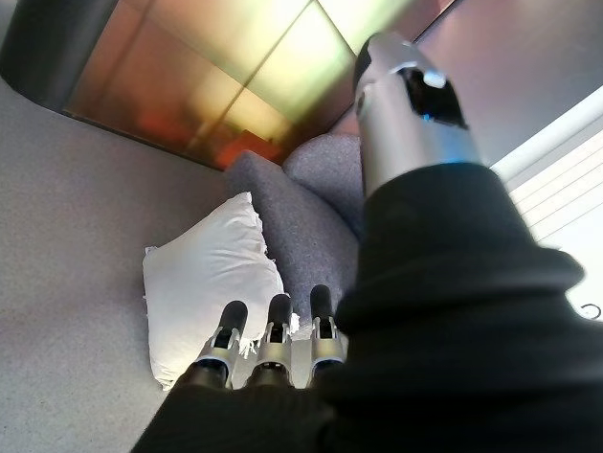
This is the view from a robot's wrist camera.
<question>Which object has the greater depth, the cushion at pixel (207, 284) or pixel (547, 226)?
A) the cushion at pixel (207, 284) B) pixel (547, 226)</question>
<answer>B)</answer>
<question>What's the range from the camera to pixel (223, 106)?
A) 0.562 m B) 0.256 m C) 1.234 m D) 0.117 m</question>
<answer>C)</answer>
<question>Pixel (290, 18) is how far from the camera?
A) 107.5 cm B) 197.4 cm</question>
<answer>A)</answer>
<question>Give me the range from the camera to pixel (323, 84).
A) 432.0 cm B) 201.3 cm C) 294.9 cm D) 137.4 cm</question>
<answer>D)</answer>
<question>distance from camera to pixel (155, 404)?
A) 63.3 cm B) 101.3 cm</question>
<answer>A)</answer>
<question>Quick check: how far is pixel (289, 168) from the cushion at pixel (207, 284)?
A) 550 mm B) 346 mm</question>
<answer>A)</answer>
